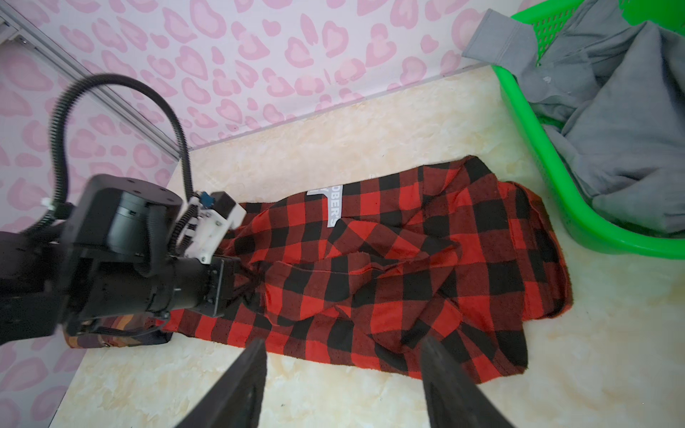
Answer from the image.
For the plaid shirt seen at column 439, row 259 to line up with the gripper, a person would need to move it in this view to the left.
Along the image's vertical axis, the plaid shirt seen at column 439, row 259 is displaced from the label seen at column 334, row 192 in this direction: down.
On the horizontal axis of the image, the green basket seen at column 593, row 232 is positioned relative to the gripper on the right.
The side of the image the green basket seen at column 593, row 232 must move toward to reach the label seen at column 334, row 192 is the left.
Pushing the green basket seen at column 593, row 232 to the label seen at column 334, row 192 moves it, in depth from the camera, farther
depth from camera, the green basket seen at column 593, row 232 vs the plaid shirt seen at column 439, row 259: closer
